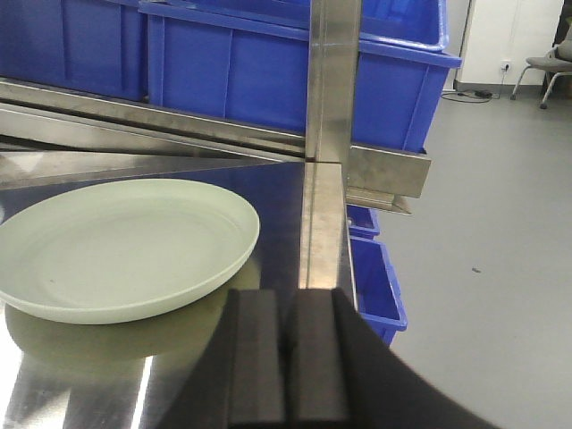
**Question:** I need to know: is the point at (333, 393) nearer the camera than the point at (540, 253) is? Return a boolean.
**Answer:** True

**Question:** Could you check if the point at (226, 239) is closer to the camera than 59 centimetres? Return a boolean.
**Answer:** True

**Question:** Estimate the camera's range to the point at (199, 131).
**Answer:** Approximately 65.7 centimetres

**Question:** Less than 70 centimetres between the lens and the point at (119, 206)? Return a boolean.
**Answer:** True

